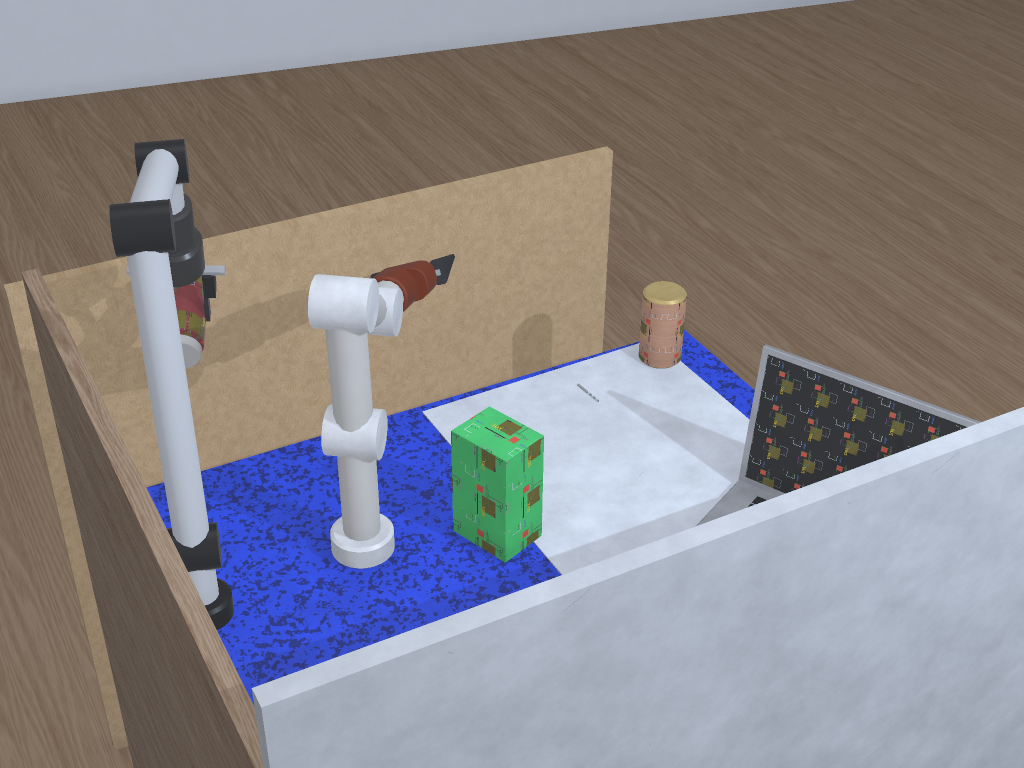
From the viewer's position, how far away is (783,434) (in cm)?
181.9

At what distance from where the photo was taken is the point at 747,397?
2072 mm

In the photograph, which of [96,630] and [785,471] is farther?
[96,630]

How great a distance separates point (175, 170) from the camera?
1.631 meters

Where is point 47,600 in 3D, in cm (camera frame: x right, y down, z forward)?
(-93.3, 43.5, 277.7)

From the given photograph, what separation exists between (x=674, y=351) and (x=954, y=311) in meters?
1.852

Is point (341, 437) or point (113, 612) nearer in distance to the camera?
point (341, 437)

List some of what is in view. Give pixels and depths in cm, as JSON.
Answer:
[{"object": "can", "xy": [662, 324], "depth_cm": 207.9}]

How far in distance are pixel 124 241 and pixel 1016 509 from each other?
906 millimetres

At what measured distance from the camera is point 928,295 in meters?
3.771

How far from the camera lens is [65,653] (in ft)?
8.723

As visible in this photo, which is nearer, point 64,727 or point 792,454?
point 792,454

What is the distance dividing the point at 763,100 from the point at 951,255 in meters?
1.155

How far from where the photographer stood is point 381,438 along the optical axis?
1677 millimetres

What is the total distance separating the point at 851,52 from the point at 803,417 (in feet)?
12.395

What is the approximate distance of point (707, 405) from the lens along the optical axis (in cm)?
205.1

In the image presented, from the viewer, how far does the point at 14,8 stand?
4623mm

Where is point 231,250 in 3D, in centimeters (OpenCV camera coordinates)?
(-41.7, -19.8, 205.5)
